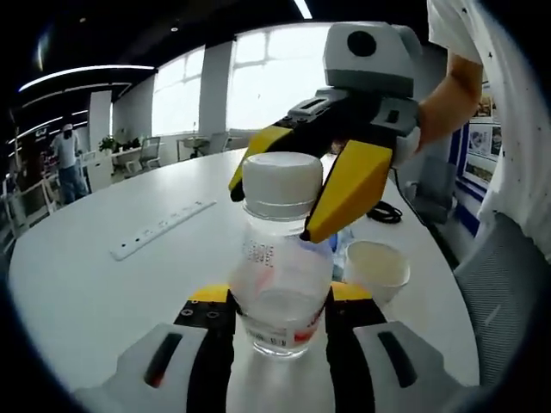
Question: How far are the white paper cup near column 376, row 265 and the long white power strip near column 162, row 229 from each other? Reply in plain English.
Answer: The vector from the white paper cup near column 376, row 265 to the long white power strip near column 162, row 229 has a length of 374 millimeters.

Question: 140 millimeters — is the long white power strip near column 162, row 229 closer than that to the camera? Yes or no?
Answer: No.

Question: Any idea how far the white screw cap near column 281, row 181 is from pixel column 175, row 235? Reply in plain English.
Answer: Straight-line distance, the white screw cap near column 281, row 181 to pixel column 175, row 235: 320 millimeters.

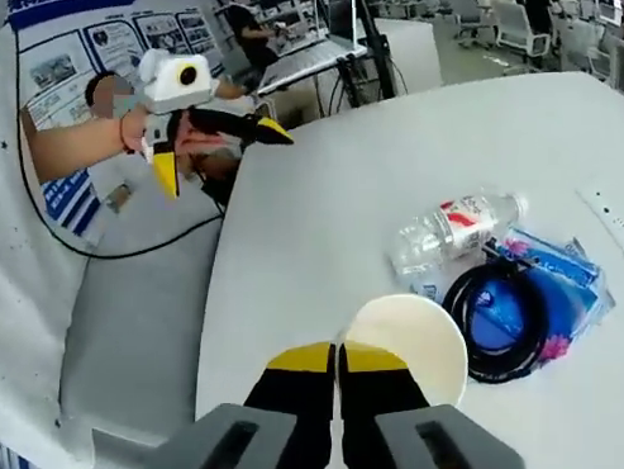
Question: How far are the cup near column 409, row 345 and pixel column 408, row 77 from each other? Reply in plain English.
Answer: The vector from the cup near column 409, row 345 to pixel column 408, row 77 has a length of 2081 millimeters.

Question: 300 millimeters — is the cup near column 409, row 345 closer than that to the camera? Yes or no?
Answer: Yes.

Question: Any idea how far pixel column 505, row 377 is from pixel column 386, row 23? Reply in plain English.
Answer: Straight-line distance, pixel column 505, row 377 to pixel column 386, row 23: 2592 millimeters.

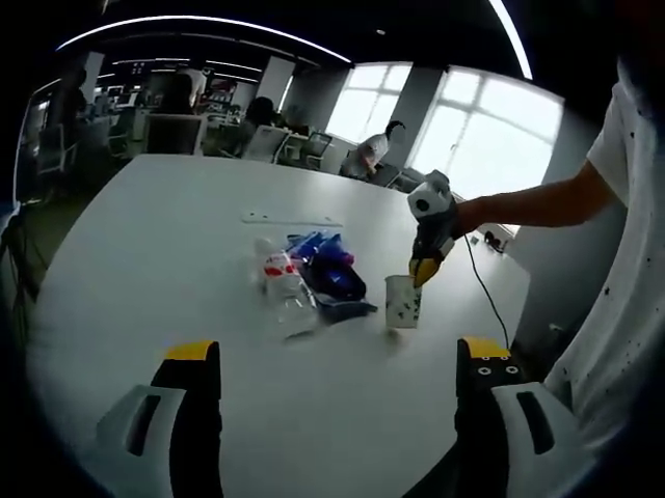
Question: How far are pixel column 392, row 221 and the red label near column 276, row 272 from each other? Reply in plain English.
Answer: The vector from pixel column 392, row 221 to the red label near column 276, row 272 has a length of 659 millimeters.

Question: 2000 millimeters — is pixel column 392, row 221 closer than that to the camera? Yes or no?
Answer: Yes.

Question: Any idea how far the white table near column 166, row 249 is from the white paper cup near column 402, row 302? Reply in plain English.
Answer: Straight-line distance, the white table near column 166, row 249 to the white paper cup near column 402, row 302: 411 millimeters.

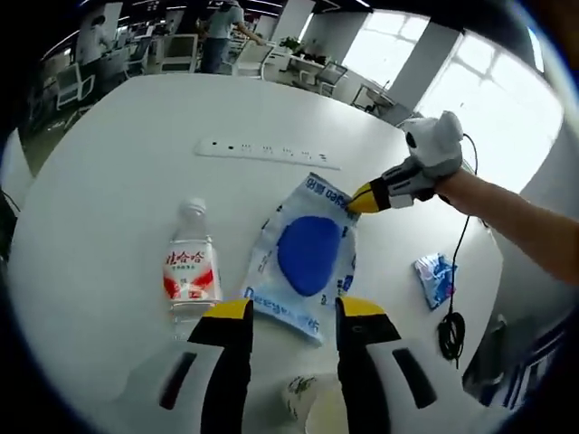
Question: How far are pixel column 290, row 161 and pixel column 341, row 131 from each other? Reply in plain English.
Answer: The vector from pixel column 290, row 161 to pixel column 341, row 131 has a length of 305 millimeters.

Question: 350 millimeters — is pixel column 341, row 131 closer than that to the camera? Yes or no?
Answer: No.

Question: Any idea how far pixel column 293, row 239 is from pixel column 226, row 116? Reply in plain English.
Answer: Straight-line distance, pixel column 293, row 239 to pixel column 226, row 116: 345 millimeters.

